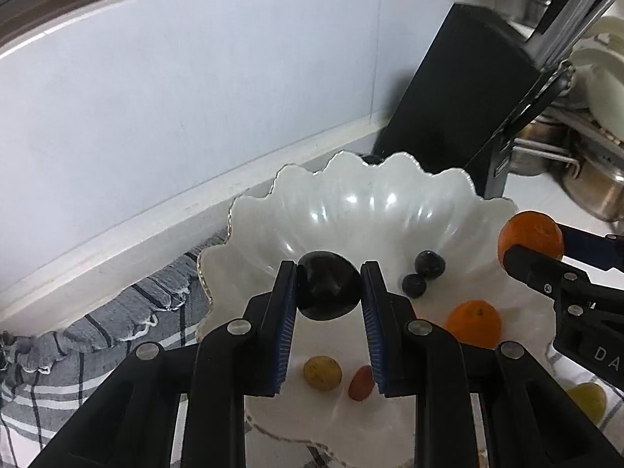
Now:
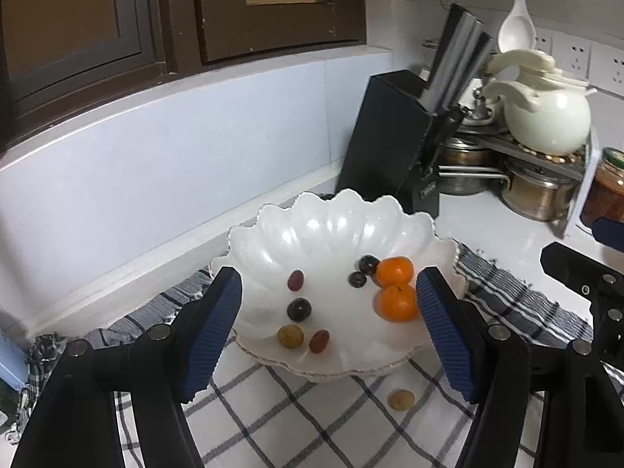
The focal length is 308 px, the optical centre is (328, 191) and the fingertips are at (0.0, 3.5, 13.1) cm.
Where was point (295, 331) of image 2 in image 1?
[330, 367]
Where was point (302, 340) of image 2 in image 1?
[339, 381]
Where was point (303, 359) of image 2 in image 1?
[337, 414]
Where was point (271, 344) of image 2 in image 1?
[293, 382]
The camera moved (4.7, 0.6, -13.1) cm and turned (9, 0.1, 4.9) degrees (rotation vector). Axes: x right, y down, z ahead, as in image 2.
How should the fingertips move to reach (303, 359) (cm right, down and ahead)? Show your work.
Match in image 1: (337, 414)
Lens distortion: too large to triangulate
Depth by eye: about 28.1 cm
Right of the camera: about -2.6 cm
Down from the camera: about 17.2 cm
From the fingertips = (right, down, depth) - fingertips = (-2.6, 17.2, 28.1) - (0.0, 3.5, 13.1) = (-2.6, 13.7, 15.0) cm
Between the fingers? no
